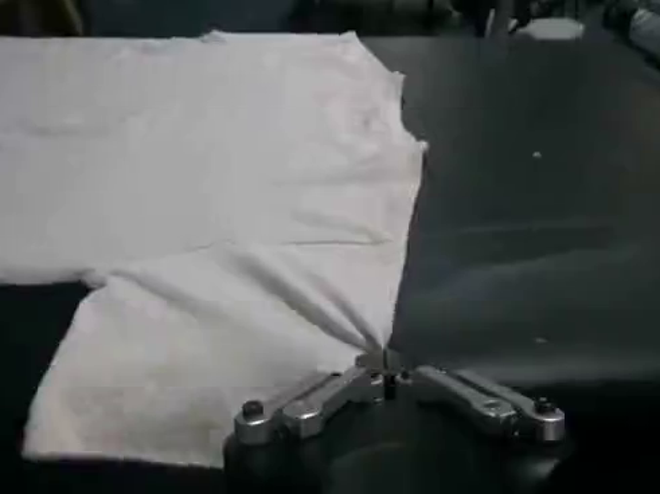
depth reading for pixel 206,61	58.7 cm.
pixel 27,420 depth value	22.7 cm.
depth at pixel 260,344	23.9 cm.
